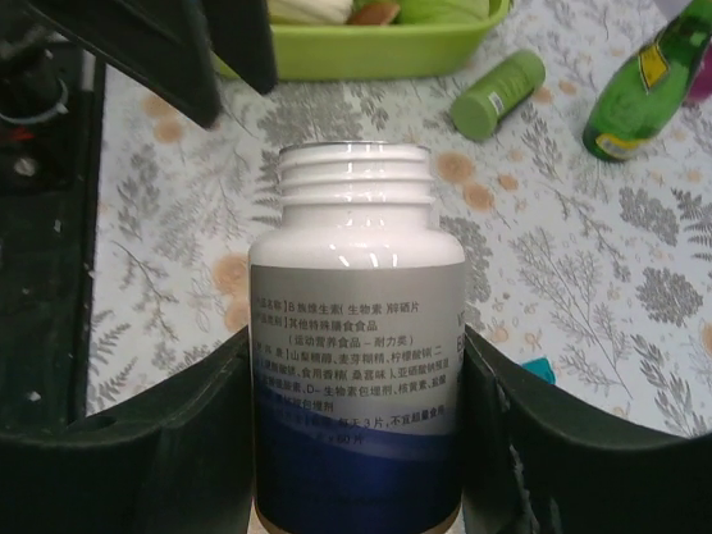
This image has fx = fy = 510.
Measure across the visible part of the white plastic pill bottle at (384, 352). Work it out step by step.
Actual size ≈ 4.5 cm
Edge pixels: (252, 352), (461, 352)
Size in pixels = 461 − 252 = 209 px
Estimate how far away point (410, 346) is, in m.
0.099
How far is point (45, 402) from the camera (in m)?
0.361
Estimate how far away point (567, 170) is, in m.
0.517
